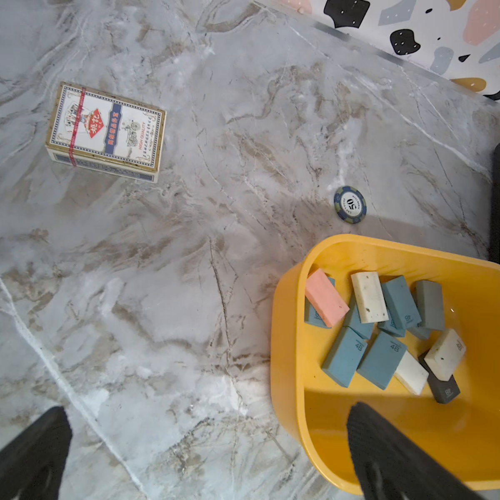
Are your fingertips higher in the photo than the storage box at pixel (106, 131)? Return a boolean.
false
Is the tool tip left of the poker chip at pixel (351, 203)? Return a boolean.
true
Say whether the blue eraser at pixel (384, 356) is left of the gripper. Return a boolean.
false
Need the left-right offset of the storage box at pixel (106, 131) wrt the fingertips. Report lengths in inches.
left 3.3 inches
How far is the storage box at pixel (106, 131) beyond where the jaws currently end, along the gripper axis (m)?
about 0.190 metres
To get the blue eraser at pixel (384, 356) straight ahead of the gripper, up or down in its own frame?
down
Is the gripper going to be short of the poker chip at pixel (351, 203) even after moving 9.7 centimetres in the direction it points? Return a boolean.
true
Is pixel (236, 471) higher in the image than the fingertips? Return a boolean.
false
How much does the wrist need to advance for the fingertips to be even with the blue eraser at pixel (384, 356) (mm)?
about 129 millimetres
